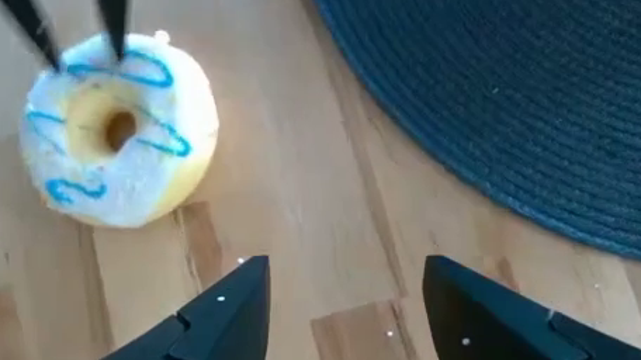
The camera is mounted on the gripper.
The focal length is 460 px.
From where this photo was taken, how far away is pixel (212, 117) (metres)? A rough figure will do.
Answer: 0.20 metres
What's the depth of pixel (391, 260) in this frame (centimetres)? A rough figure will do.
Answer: 20 centimetres
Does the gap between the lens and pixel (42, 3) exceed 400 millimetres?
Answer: no
